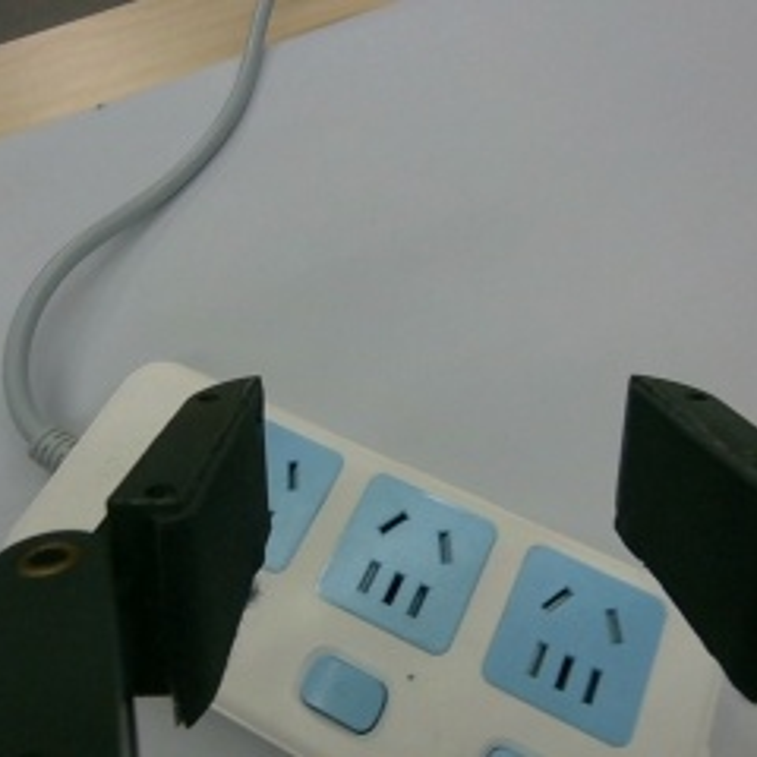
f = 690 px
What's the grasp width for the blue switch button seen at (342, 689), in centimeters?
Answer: Approx. 1.1 centimeters.
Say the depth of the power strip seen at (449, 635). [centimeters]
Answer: Approx. 15.5 centimeters.
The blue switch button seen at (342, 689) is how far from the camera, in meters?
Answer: Approx. 0.150 meters.
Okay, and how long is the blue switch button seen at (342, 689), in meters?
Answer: Approx. 0.018 meters.
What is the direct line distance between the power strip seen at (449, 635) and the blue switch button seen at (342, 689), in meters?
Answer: Approx. 0.026 meters.
